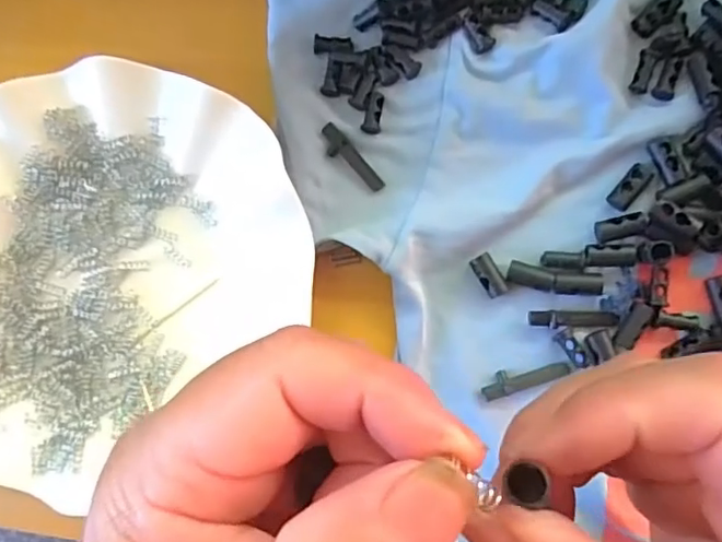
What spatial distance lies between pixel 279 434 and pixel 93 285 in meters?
0.194

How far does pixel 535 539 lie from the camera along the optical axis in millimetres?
123

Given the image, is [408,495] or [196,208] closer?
[408,495]

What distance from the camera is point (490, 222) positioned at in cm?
25.0

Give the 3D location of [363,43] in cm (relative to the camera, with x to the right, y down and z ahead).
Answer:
(0.1, -9.8, 26.8)

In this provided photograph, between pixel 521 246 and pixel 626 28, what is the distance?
9.5 cm

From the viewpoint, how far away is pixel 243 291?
0.880ft

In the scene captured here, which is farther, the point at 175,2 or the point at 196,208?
the point at 175,2

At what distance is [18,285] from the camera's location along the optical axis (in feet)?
0.927

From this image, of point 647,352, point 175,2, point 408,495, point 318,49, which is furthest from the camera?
point 175,2

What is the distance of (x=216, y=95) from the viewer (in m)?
0.255

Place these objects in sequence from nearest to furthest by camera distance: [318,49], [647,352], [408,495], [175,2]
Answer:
[408,495]
[647,352]
[318,49]
[175,2]

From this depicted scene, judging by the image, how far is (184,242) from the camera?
0.275 m

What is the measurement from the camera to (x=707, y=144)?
23.8cm

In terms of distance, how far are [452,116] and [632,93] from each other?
7.2cm

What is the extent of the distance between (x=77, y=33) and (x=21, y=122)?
167 mm

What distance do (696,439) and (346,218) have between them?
0.174 meters

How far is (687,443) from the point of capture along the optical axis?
0.371 ft

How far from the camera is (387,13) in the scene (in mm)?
259

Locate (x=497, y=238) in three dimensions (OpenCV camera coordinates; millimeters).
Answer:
(55, -13, 253)

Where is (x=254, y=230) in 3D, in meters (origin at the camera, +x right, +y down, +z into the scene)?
(-0.045, -0.017, 0.263)

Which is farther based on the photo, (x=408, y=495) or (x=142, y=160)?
(x=142, y=160)

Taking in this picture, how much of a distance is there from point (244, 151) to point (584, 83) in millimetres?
138
